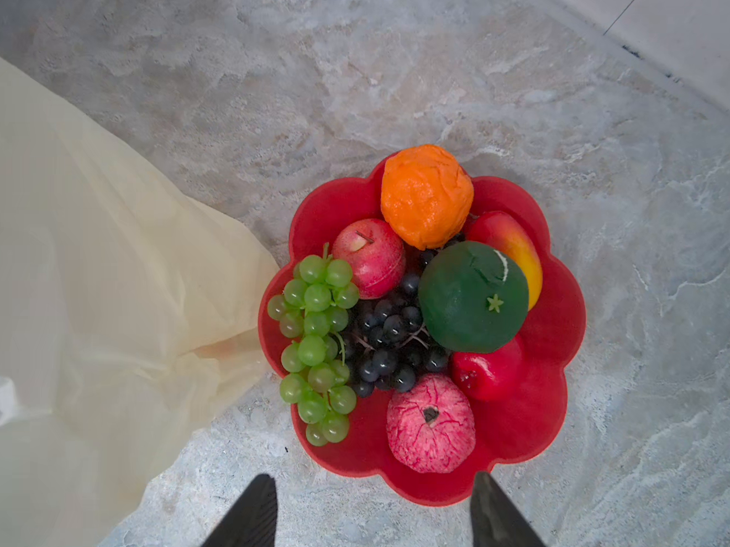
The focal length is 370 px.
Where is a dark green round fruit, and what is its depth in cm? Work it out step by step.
Pixel: (473, 282)
Edge pixels: (418, 292), (528, 301)
Span in pixels = √((528 - 418)² + (301 - 292)²) = 110 px
True span ≈ 7.2 cm
Depth = focal length · true span / span in pixels = 370 · 7.2 / 110 = 24.2 cm
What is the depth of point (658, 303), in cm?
36.4
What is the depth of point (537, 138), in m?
0.38
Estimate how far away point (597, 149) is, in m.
0.39
